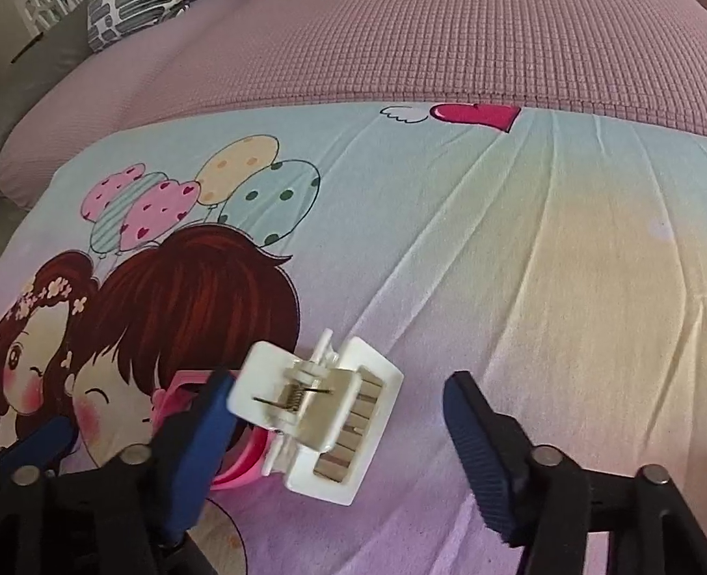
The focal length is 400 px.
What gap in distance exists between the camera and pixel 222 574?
119mm

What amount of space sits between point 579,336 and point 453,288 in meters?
0.052

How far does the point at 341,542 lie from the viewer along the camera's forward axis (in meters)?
0.116

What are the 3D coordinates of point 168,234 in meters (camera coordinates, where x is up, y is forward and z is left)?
(0.031, 0.216, 0.108)

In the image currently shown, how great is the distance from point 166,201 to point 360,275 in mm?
150

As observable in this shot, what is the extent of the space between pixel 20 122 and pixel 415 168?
113.3 cm

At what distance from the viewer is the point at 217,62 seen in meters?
0.374

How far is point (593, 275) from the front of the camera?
0.135 meters

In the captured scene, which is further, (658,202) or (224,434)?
(658,202)

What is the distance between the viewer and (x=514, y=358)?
131 mm

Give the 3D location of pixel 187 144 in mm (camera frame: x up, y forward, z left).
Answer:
(110, 276, 128)

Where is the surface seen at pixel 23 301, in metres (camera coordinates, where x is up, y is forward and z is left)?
(-0.014, 0.236, 0.257)

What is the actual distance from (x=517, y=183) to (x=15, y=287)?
0.377 meters

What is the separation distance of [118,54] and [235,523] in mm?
894

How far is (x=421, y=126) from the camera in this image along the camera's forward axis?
20.9 cm

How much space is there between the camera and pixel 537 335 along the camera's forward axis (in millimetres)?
132

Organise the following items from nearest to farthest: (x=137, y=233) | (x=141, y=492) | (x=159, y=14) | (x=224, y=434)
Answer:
(x=141, y=492) → (x=224, y=434) → (x=137, y=233) → (x=159, y=14)

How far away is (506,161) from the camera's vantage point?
176 millimetres

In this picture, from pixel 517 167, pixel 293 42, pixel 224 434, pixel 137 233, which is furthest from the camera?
pixel 293 42

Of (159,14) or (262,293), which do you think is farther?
(159,14)

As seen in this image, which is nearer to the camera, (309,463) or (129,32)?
(309,463)

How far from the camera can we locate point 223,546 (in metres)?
0.125

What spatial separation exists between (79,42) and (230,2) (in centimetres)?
67.1
